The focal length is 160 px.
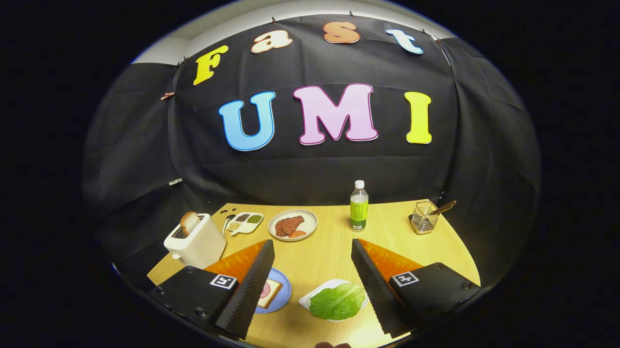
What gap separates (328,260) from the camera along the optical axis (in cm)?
41.6

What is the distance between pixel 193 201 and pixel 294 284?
1.00 metres

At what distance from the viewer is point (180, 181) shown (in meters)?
0.82

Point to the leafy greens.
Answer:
[337,300]

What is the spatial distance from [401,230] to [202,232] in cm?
66.5

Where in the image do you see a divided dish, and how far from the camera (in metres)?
(244, 223), 0.640 metres

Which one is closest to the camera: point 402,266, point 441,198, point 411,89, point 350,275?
point 402,266

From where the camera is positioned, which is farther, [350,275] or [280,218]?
[280,218]

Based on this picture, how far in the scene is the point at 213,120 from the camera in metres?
0.70

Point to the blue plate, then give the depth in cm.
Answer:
(286, 290), 30.2 cm

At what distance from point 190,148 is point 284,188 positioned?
2.350 ft

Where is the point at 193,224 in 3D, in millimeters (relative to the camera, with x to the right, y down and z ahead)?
(-377, 160, 372)

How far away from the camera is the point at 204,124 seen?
71.0 cm

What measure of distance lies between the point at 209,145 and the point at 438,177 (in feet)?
4.35

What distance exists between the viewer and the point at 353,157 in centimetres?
70.1

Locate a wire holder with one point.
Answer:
(425, 217)

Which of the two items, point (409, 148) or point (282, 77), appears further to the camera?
point (409, 148)

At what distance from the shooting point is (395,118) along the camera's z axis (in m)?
0.61

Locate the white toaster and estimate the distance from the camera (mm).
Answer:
(196, 244), 326 mm

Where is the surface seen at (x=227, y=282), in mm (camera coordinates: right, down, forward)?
(-49, 66, 61)

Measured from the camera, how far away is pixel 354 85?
1.838 feet

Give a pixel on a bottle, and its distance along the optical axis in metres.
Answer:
(359, 205), 0.477 metres

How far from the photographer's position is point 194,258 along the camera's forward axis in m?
0.29
